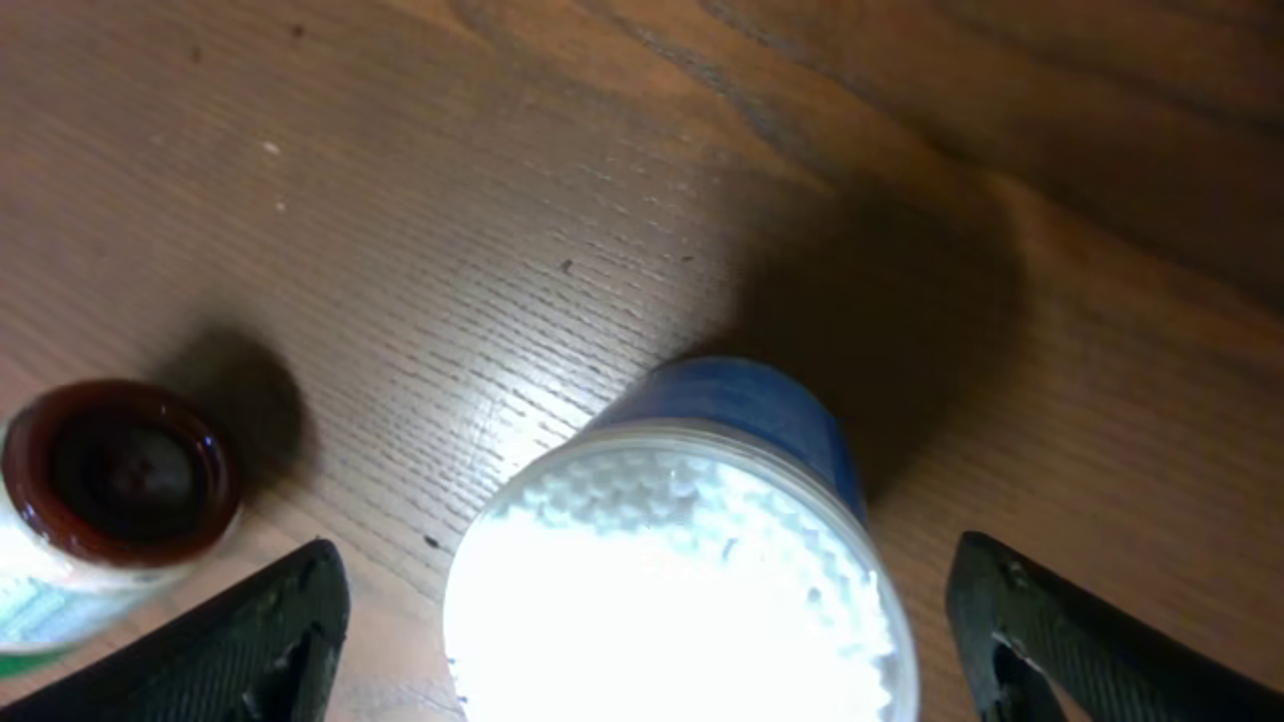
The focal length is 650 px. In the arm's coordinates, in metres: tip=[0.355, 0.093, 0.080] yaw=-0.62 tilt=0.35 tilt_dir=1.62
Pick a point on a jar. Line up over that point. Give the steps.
Jar: at (123, 482)
Where the gripper would land: (651, 559)
Offset right in the picture ≈ -0.169 m
Offset up in the picture ≈ -0.016 m, after correcting for the viewing angle (in raw pixels, the point is above the landing spot)
Picture right, in the arm's axes = (cos(yaw), sin(yaw)) = (cos(-0.62), sin(-0.62)) = (0.814, -0.581)
Picture up, in the arm's axes = (-sin(yaw), cos(yaw)) = (0.581, 0.814)
Move = offset right × picture right + offset up × picture up = -0.169 × (0.814, -0.581) + (-0.016) × (0.581, 0.814) = (-0.147, 0.085) m
New position = tip + move = (0.355, 0.093) + (-0.147, 0.085) = (0.208, 0.178) m
Length of the move = √((-0.147)² + 0.085²) = 0.170 m
Already lined up (within 0.02 m)? 0.170 ≥ 0.02, so no
